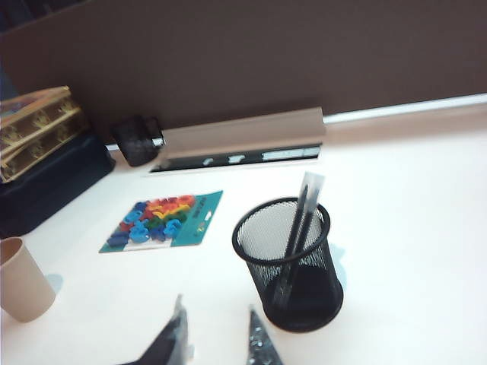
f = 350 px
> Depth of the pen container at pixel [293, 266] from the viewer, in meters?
~0.284 m
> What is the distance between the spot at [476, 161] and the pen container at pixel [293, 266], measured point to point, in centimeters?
~34.0 cm
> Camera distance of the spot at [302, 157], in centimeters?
~61.6 cm
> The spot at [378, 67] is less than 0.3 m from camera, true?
no
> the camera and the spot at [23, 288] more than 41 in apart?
no
